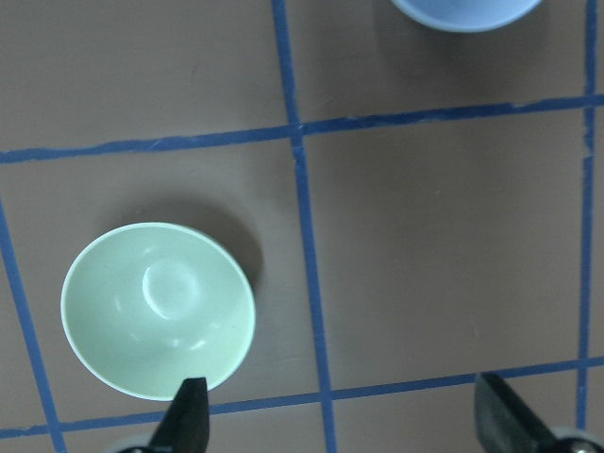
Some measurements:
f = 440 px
**Question:** For this image, determine the depth of point [27, 193].
A. 38 mm
B. 343 mm
C. 164 mm
D. 79 mm
**Answer:** B

**Question:** Distance of point [132, 121] from the lens?
A. 337 mm
B. 172 mm
**Answer:** A

**Question:** Verify: point [100, 382] has smaller depth from the camera than point [150, 17].
A. No
B. Yes
**Answer:** A

**Question:** For this image, determine the depth of point [354, 37].
A. 676 mm
B. 1372 mm
C. 334 mm
**Answer:** C

**Question:** From this vantage point, how far off is point [339, 133]?
A. 502 mm
B. 722 mm
C. 349 mm
**Answer:** C

